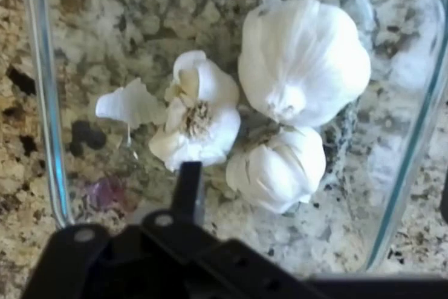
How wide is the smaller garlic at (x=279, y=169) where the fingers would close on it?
Probably around 5.0 cm.
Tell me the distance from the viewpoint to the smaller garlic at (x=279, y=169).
I'd estimate 21.6 cm.
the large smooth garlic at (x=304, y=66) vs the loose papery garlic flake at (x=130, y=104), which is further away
The loose papery garlic flake is further away.
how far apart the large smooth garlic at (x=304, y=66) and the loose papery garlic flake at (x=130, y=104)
My estimate is 10.8 cm.
